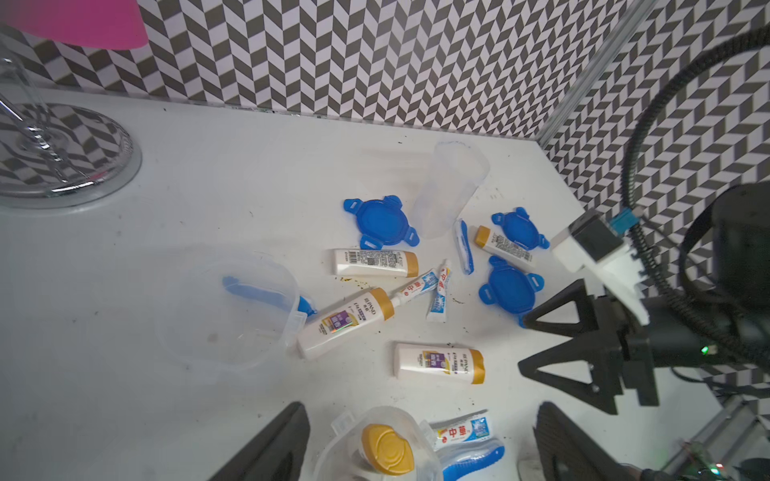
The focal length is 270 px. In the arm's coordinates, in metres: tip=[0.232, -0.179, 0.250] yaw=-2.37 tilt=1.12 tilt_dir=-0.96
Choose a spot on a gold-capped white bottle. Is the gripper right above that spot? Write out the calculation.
Gold-capped white bottle: pixel (386, 450)
Going straight down, the gripper lands at: (334, 447)
Error right in the picture ≈ 0.024 m
Error up in the picture ≈ -0.007 m
Picture right, in the arm's axes = (cos(yaw), sin(yaw)) = (cos(-2.37), sin(-2.37)) = (-0.717, -0.697)
Picture up, in the arm's axes = (-sin(yaw), cos(yaw)) = (0.697, -0.717)
Move = error right × picture right + error up × picture up = 0.024 × (-0.717, -0.697) + (-0.007) × (0.697, -0.717) = (-0.022, -0.012) m
Target = tip + move = (0.232, -0.179) + (-0.022, -0.012) = (0.210, -0.191) m
Length of the move = √((-0.022)² + (-0.012)²) = 0.025 m
Lined up (within 0.02 m)? 0.025 ≥ 0.02, so no
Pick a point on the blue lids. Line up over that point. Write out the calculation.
Blue lids: pixel (379, 222)
Going straight down, the gripper lands at: (334, 447)
Error right in the picture ≈ 0.026 m
Error up in the picture ≈ 0.287 m
Picture right, in the arm's axes = (cos(yaw), sin(yaw)) = (cos(-2.37), sin(-2.37)) = (-0.717, -0.697)
Picture up, in the arm's axes = (-sin(yaw), cos(yaw)) = (0.697, -0.717)
Move = error right × picture right + error up × picture up = 0.026 × (-0.717, -0.697) + 0.287 × (0.697, -0.717) = (0.181, -0.224) m
Target = tip + move = (0.232, -0.179) + (0.181, -0.224) = (0.413, -0.403) m
Length of the move = √(0.181² + (-0.224)²) = 0.288 m
Lined up before the move (within 0.02 m)? 0.288 ≥ 0.02, so no
